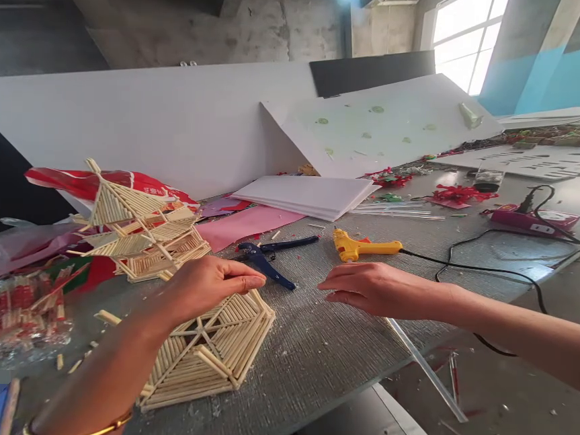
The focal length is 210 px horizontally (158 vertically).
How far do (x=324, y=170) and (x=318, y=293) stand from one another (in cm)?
65.7

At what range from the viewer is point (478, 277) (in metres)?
0.298

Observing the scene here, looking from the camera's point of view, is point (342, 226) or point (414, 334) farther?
point (342, 226)

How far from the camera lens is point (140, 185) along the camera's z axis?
22.09 inches

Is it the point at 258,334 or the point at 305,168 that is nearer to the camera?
the point at 258,334

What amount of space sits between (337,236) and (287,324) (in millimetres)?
227

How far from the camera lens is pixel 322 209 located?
24.36 inches

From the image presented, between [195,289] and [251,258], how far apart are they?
0.238 meters

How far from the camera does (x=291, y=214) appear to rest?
2.010 ft

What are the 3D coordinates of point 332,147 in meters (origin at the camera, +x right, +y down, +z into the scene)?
(0.176, -0.383, 0.887)

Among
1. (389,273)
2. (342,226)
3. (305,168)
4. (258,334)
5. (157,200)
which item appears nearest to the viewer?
(389,273)

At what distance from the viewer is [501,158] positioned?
2.532 feet

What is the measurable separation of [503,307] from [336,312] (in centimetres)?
17.2

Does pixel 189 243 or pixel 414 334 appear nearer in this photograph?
pixel 414 334

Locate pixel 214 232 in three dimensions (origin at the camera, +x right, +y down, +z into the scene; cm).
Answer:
(-20.0, 5.4, 56.2)

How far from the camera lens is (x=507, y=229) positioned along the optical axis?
0.391 m

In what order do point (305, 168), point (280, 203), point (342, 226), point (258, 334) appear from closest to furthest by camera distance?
point (258, 334)
point (342, 226)
point (280, 203)
point (305, 168)

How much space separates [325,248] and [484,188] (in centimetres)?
50.3

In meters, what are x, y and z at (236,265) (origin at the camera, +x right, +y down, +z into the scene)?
(-0.059, 0.070, 0.228)

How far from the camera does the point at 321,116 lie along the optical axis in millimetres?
953

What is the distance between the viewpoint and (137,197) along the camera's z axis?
39.3cm

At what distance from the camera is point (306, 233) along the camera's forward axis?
496 millimetres

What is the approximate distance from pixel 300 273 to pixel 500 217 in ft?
1.361
